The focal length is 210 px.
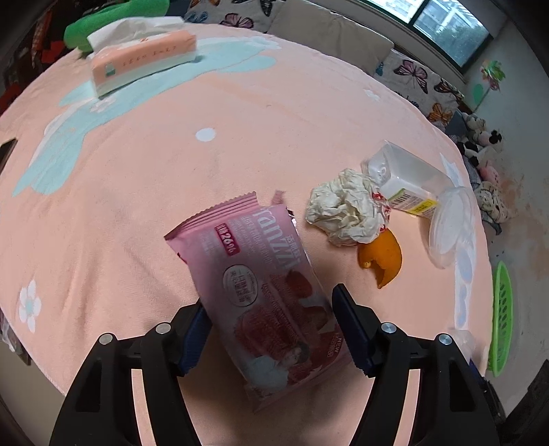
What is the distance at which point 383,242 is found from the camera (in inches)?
5.55

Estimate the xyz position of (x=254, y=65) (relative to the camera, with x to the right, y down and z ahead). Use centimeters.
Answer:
(-3.0, -26.2, 25.2)

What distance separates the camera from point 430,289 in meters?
0.171

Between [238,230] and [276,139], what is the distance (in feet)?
0.406

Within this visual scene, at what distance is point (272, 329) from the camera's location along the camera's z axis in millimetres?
96

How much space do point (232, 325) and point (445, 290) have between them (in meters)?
0.237

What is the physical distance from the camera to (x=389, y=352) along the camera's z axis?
0.056 m

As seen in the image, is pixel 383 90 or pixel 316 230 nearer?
pixel 316 230

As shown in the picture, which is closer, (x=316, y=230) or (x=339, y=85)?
(x=316, y=230)

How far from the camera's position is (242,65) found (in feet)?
0.803

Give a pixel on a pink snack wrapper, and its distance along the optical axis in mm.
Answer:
(260, 294), 97 mm

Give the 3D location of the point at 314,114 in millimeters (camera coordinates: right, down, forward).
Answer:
(50, -145, 225)

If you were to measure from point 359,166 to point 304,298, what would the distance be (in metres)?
0.165

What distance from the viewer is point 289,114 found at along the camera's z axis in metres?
0.212

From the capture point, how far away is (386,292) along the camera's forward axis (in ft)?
0.506

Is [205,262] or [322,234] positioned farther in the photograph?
[322,234]

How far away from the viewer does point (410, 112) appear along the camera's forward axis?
36.0 centimetres

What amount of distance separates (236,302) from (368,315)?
0.199 ft

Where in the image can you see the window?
[442, 24]
